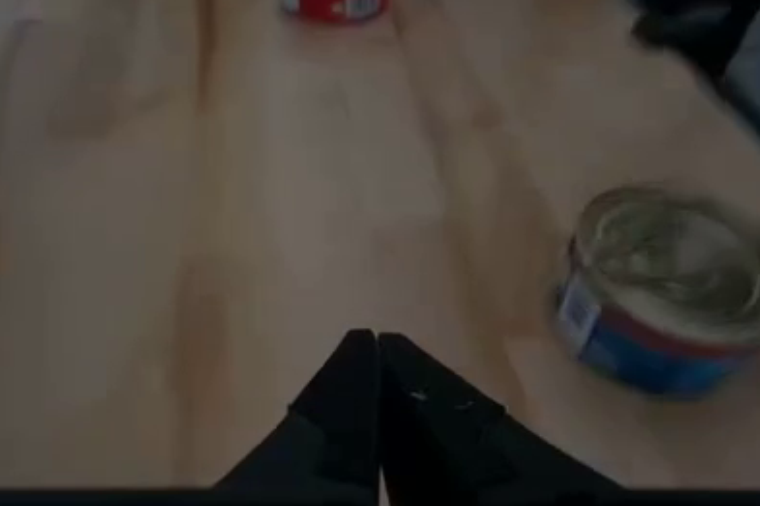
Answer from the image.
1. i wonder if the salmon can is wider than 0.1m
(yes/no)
No.
